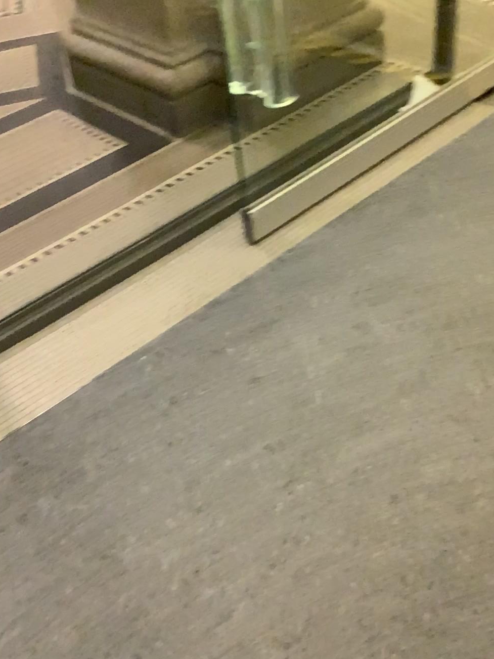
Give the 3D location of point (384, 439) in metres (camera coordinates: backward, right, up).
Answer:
(-1.74, 0.30, -0.24)

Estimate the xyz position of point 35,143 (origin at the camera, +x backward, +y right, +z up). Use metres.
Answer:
(-2.96, -0.77, 0.67)

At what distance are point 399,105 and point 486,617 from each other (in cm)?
198

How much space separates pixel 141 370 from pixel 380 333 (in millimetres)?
603

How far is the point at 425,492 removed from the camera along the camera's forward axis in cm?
162

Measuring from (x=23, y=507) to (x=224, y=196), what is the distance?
1.24 m

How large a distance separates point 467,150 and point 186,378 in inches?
51.6

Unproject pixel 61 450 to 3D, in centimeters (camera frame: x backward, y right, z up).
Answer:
(-183, -42, -27)

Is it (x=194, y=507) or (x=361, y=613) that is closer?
(x=361, y=613)

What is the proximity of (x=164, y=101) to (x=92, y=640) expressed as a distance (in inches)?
76.3

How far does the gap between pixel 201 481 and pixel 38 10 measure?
324 cm

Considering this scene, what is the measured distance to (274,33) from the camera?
9.63 ft

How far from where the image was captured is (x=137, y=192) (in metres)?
2.69

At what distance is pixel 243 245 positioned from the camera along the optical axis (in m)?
2.35

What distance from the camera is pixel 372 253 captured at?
7.41 feet

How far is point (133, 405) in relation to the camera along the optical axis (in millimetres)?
1910

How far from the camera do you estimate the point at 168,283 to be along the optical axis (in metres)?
2.26

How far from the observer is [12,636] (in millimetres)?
1489

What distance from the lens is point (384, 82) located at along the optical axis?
10.0 feet

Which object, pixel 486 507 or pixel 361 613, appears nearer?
pixel 361 613
